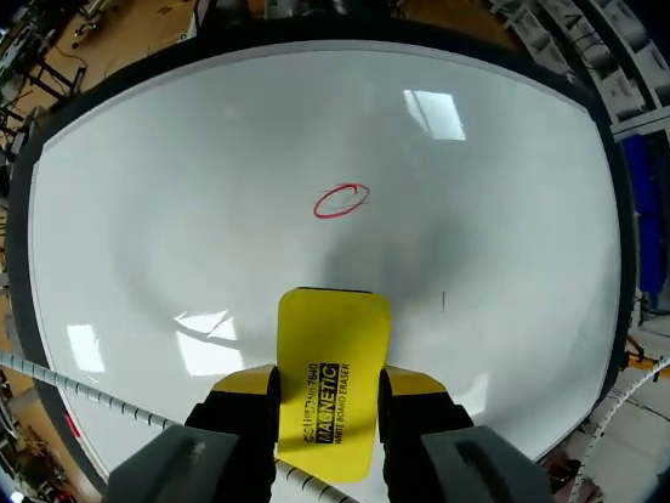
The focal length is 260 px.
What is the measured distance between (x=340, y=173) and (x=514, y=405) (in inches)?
12.07

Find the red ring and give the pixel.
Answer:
[340, 201]

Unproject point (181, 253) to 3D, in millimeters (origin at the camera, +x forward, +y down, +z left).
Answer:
(165, 1, 113)

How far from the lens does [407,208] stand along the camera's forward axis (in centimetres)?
18.4

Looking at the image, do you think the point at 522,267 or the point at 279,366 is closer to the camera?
the point at 279,366

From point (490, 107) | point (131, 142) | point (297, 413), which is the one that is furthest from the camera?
point (490, 107)

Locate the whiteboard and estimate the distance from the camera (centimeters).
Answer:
(177, 204), 16.5 centimeters

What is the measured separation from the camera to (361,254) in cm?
18.0

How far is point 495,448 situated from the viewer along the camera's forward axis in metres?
0.041

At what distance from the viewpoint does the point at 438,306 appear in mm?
187

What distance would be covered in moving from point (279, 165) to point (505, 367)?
0.276 metres

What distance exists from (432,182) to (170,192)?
20.5cm

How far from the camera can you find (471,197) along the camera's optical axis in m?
0.191

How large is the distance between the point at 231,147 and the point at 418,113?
0.154 m

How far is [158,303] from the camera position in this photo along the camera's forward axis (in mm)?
162

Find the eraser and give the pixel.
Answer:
(333, 368)

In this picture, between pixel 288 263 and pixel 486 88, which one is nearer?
pixel 288 263

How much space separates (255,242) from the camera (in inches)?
6.77

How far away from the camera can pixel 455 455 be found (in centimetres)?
4.3

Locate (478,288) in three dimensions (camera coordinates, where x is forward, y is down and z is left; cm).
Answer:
(19.1, 3.1, -12.2)
